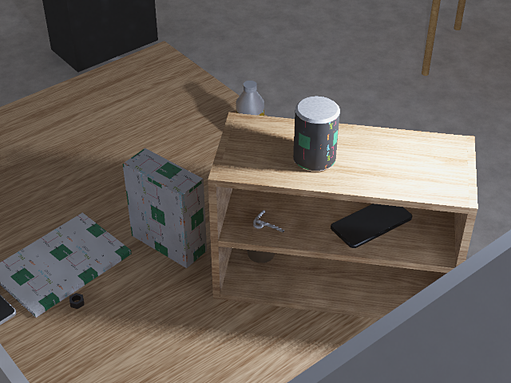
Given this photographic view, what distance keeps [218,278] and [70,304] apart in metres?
0.28

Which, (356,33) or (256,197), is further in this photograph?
(356,33)

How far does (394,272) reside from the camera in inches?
66.87

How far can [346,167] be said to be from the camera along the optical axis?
1.49m

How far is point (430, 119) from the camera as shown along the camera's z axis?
3.12 m

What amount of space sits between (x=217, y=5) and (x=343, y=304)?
7.715 feet

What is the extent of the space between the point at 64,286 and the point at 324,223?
1.694 feet

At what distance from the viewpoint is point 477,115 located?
3.14m

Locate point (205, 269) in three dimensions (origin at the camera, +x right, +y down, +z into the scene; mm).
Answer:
(-99, 154, 1722)

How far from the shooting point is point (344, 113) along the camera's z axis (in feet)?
10.33

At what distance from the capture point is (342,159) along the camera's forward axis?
1.51m

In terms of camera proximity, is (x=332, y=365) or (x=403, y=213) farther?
(x=403, y=213)

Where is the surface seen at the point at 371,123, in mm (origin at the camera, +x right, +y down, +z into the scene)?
(415, -244, 3105)

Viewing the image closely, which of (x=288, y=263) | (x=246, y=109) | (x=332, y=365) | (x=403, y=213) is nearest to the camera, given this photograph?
(x=332, y=365)

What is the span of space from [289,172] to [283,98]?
69.53 inches

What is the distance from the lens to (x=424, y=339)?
3.477ft

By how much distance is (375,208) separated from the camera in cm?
161.2
